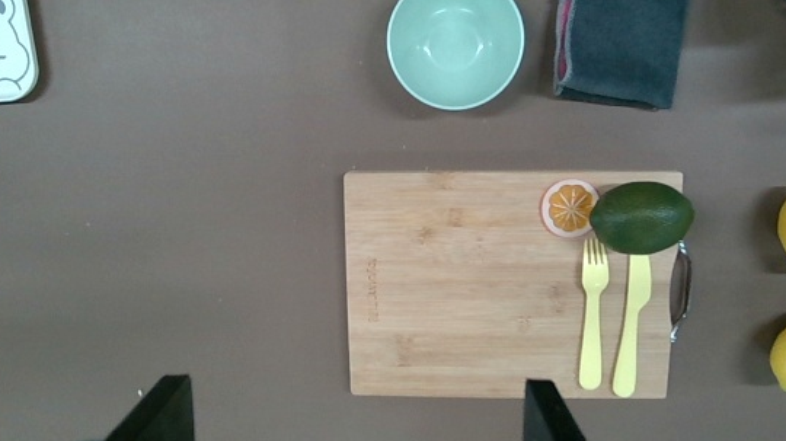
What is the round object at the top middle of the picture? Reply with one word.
Bowl
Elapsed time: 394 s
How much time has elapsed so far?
394 seconds have elapsed.
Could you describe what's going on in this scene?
A wooden cutting board lies on a grey-brown surface, holding a yellow fork and knife, a dark green avocado-like fruit and a round orange citrus slice. A light teal bowl and a folded dark blue-grey cloth sit above it, with two yellow objects partly visible at the right edge. The dark tips of a gripper show along the bottom.
Based on this wrist cam shot, is the cutting board @ (470, 280) left of where the TCP is now? Write 1 for yes and 0 for no.
0
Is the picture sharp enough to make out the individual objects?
Yes, the objects are reasonably sharp and easy to make out.
